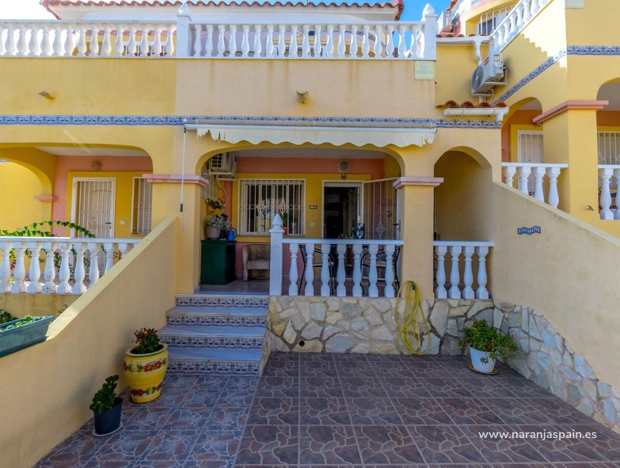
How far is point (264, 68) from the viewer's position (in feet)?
22.6

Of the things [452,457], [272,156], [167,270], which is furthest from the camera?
[272,156]

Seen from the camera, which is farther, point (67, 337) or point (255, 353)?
point (255, 353)

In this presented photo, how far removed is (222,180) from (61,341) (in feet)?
23.8

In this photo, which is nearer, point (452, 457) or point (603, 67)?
point (452, 457)

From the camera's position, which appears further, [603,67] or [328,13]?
[328,13]

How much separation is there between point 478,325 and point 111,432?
6167 mm

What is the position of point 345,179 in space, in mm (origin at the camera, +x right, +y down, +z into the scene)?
(1219, -1899, 10367)

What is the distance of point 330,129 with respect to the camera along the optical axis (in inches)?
245

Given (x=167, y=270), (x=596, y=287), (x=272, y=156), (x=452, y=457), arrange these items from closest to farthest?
(x=452, y=457), (x=596, y=287), (x=167, y=270), (x=272, y=156)

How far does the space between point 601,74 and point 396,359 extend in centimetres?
803

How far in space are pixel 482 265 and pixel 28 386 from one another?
755 cm

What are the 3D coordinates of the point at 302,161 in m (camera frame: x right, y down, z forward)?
(-0.25, -2.51, 10.33)

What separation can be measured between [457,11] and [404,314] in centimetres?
1408

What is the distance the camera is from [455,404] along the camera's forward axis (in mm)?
4438

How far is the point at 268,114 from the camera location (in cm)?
683

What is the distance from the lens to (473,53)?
9922 millimetres

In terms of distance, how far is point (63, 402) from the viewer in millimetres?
3512

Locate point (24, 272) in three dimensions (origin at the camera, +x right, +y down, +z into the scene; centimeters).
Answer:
(-579, 78, 604)

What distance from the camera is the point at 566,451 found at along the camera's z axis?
353cm

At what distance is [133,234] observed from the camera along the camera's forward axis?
10.2m

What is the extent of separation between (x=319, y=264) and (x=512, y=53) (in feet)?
28.4

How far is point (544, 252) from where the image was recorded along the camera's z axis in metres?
5.23
